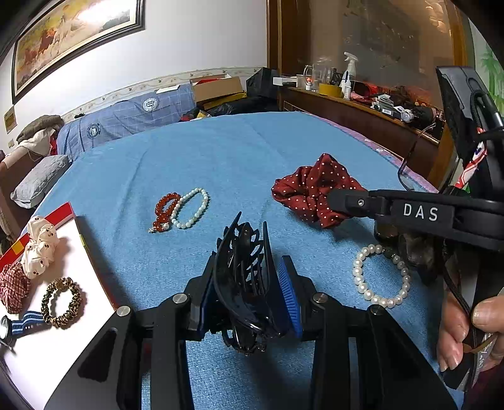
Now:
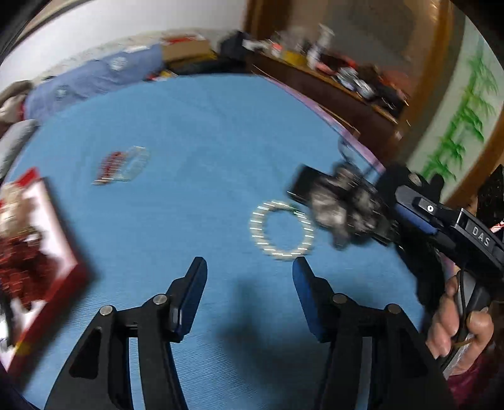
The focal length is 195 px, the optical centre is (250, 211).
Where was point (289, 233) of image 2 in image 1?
[388, 277]
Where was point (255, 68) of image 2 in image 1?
[288, 104]
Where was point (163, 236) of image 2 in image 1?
hidden
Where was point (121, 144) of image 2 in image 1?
[173, 185]
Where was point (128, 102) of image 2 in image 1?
[171, 140]
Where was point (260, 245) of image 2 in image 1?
[366, 297]
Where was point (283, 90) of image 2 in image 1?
[327, 124]
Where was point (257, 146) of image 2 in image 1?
hidden
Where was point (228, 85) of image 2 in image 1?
[273, 121]
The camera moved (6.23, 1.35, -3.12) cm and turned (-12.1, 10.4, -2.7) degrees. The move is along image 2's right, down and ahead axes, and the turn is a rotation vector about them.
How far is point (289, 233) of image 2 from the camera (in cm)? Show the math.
Match in image 1: (388, 277)
Lens distortion: too large to triangulate
Estimated depth ≈ 21.6 cm
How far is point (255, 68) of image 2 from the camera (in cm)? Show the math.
Match in image 1: (288, 104)
Lens distortion: too large to triangulate
Estimated depth ≈ 101.5 cm
